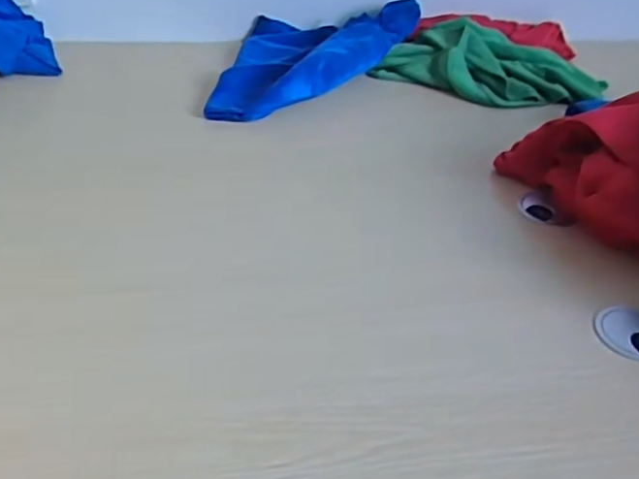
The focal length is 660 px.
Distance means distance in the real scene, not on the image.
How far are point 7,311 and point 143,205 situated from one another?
0.191m

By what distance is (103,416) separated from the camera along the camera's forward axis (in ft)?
1.707

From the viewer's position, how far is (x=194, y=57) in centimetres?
106.5

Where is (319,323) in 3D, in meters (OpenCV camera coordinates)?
(0.000, 0.084, 0.669)

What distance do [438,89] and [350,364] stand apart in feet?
1.928

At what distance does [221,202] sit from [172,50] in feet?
1.362

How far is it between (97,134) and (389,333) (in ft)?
1.563

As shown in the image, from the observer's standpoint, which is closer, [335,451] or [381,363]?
[335,451]

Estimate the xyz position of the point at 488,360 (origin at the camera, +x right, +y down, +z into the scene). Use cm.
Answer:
(14.7, 10.5, 57.6)

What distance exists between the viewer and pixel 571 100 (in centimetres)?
104.1

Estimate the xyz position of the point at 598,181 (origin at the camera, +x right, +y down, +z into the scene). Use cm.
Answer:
(30.2, -6.2, 71.2)

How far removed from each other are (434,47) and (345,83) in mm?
166

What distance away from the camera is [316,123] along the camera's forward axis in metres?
0.880

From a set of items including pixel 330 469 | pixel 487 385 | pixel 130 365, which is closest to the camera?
pixel 330 469

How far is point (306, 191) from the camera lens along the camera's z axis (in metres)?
0.772

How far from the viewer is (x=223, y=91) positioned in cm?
95.3

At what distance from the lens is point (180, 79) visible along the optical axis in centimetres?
99.2

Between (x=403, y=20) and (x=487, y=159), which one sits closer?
(x=487, y=159)

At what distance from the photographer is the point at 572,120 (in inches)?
30.39

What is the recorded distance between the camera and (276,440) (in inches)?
19.26

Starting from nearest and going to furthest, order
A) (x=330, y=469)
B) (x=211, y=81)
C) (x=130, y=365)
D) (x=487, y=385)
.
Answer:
(x=330, y=469) < (x=487, y=385) < (x=130, y=365) < (x=211, y=81)

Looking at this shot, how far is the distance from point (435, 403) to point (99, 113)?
0.607 meters
